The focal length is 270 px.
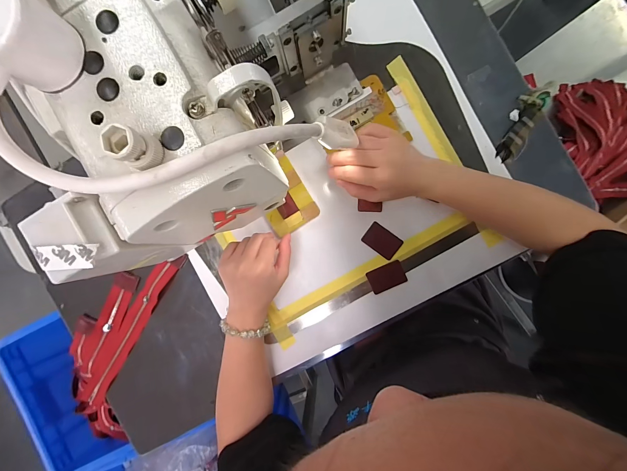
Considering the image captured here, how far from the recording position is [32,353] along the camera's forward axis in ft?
2.288

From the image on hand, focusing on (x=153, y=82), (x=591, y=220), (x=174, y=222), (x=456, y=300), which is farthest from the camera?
(x=456, y=300)

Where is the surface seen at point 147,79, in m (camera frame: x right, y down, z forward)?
(-0.091, -0.085, 0.150)

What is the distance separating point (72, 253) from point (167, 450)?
84.8cm

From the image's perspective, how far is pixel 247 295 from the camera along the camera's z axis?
0.337m

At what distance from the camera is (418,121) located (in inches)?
15.49

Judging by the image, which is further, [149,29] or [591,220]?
[591,220]

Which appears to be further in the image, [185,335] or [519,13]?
[519,13]

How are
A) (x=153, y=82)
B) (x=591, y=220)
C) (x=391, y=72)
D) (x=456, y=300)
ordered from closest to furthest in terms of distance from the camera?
1. (x=153, y=82)
2. (x=591, y=220)
3. (x=391, y=72)
4. (x=456, y=300)

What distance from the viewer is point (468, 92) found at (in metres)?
0.397

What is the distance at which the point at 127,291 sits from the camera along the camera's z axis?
43.1 cm

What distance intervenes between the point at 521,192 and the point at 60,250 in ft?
1.415

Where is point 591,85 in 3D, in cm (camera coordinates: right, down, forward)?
(64.9, -35.0, 64.3)

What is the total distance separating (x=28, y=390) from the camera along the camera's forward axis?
671 millimetres

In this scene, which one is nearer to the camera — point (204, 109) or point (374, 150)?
point (204, 109)

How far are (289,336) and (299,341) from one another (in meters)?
0.036

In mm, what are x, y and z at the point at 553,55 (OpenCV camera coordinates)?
(573, -430, 657)

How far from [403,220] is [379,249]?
0.054 meters

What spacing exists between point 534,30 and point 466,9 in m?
1.018

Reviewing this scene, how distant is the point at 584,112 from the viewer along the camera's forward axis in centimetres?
59.7

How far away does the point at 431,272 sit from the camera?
43.1 centimetres

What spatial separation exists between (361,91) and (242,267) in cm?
29.3

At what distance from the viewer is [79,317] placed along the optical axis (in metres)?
0.435
